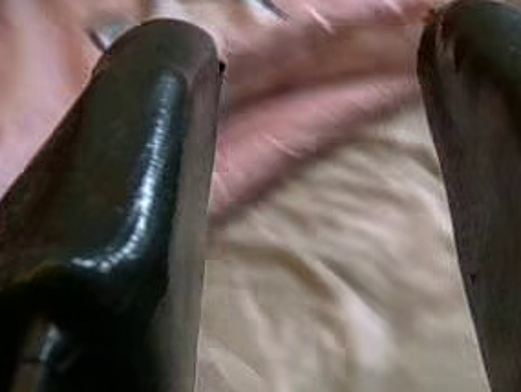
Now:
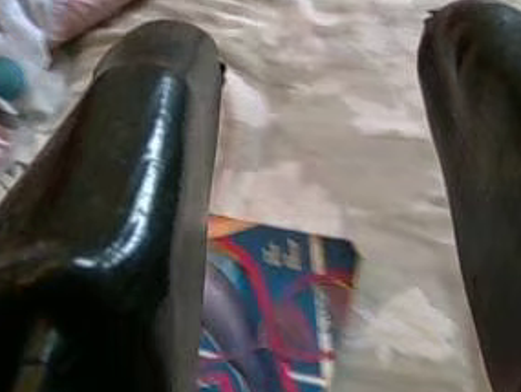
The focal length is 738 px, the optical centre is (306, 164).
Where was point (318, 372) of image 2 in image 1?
out of view
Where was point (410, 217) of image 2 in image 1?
out of view
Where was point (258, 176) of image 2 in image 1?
out of view
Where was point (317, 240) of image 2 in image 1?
out of view
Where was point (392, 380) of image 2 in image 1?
out of view
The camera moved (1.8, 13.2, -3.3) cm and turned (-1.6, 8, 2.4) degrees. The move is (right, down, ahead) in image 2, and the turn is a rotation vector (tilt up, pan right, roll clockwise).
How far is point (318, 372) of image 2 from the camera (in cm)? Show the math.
Same point in image 1: out of view, so can't triangulate
Depth ≈ 34.1 cm
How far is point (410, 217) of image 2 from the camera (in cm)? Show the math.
Same point in image 1: out of view, so can't triangulate
Depth ≈ 41.8 cm
